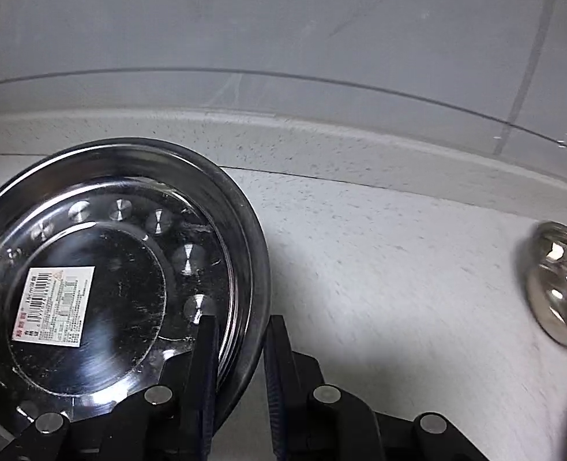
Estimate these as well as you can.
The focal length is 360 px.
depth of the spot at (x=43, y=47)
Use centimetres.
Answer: ~24.9 cm
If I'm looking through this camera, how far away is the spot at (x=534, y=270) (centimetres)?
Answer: ~26.0 cm
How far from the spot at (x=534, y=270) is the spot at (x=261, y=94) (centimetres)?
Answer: ~28.9 cm
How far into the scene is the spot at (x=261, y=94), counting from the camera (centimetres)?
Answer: ~28.7 cm
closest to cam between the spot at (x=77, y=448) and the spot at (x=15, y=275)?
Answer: The spot at (x=77, y=448)
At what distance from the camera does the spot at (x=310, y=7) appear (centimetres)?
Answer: ~23.0 cm
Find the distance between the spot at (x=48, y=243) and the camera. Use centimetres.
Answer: ~15.4 cm
